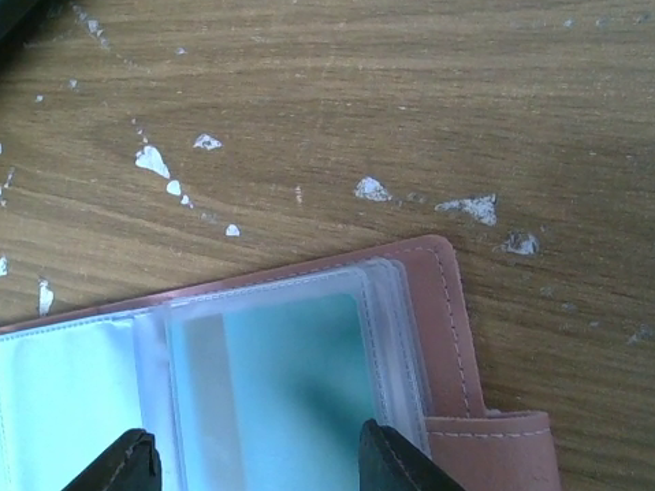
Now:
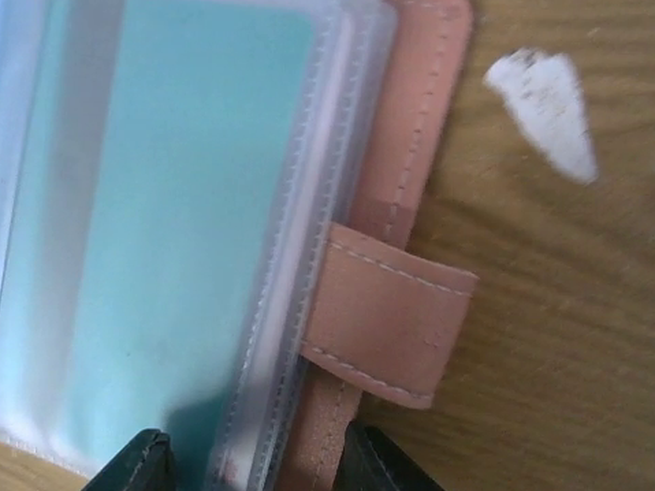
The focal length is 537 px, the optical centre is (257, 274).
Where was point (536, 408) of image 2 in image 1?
out of view
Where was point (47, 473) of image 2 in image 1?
out of view
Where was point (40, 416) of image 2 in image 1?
out of view
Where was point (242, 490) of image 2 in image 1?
out of view
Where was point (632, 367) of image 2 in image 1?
out of view
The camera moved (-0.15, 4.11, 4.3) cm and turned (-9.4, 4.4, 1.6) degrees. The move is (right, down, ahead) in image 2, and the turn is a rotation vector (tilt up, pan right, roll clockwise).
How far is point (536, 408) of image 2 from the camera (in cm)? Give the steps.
In image 1: out of view, so can't triangulate
Depth ≈ 8.5 cm
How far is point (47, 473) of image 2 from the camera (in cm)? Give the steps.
In image 1: out of view, so can't triangulate
Depth ≈ 12.5 cm
